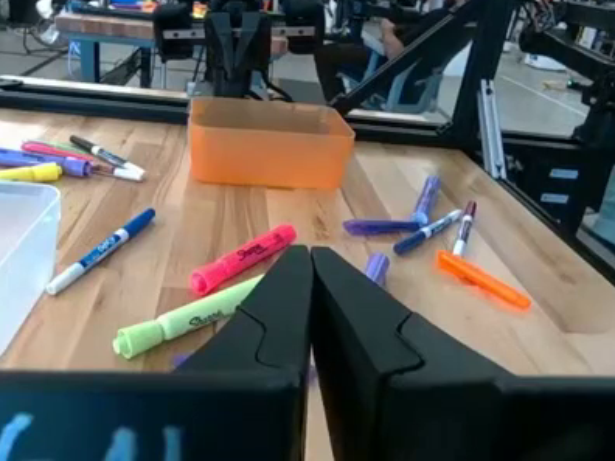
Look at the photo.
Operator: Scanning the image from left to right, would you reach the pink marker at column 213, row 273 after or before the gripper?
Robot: before
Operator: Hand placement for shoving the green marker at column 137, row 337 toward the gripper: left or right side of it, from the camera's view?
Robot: left
